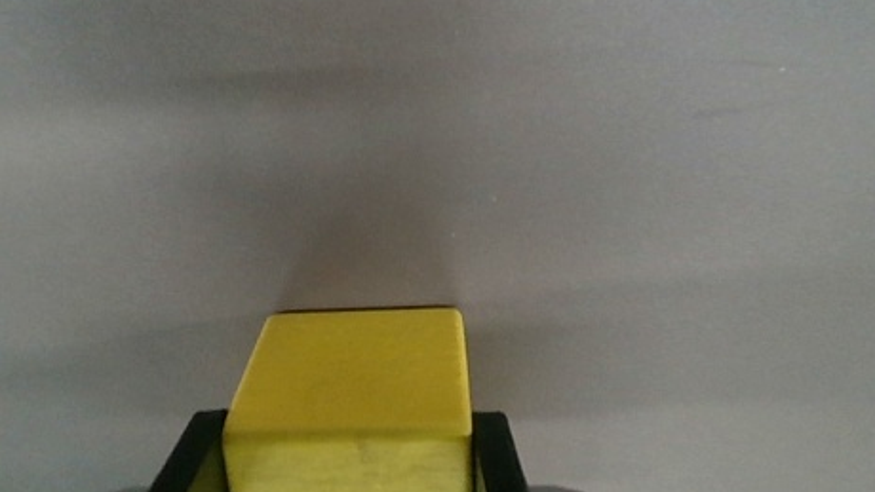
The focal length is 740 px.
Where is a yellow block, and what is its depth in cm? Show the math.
Location: (349, 415)
Endpoints: (227, 469), (470, 461)
Apparent span = sqrt((470 - 227)^2 + (469 - 461)^2) = 243 px
Physical span: about 4.6 cm
Depth = focal length * physical span / apparent span = 740 * 4.6 / 243 = 14.0 cm
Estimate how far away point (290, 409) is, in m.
0.144
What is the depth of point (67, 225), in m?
0.177
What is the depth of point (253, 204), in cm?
17.3
